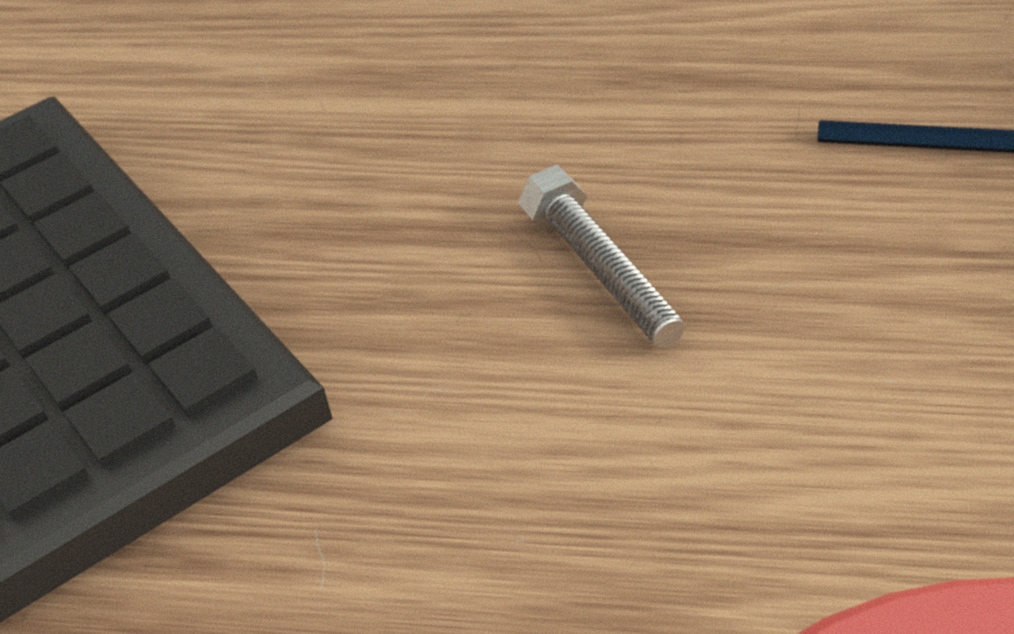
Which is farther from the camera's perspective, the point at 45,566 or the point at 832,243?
the point at 832,243

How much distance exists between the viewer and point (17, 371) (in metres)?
0.310

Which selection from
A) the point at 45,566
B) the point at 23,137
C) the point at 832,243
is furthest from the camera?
the point at 23,137

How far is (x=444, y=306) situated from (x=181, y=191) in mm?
80

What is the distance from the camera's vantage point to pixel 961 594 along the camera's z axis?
5.95 inches

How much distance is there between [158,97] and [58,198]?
2.39 inches

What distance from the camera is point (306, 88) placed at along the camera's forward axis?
390mm

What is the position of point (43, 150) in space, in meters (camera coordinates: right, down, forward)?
(-0.110, -0.040, 0.355)

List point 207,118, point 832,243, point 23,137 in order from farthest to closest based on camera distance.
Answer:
point 207,118, point 23,137, point 832,243

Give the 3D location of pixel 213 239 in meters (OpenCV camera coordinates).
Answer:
(-0.069, -0.018, 0.353)

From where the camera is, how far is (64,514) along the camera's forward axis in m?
0.282

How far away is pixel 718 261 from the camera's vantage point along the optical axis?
33.1 cm

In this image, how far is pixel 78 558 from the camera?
28.5 cm

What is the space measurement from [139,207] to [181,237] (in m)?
0.015

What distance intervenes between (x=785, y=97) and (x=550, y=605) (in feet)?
0.508

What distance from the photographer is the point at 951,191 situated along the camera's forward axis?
0.339 metres

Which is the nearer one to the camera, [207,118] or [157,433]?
[157,433]

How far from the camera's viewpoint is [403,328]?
0.327 m

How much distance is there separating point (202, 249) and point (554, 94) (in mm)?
97

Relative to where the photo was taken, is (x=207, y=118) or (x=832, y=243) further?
(x=207, y=118)

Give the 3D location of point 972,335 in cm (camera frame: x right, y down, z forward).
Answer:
(9.6, 0.4, 30.9)

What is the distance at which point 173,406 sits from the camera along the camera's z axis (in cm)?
29.9

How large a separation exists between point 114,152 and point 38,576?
13.4cm
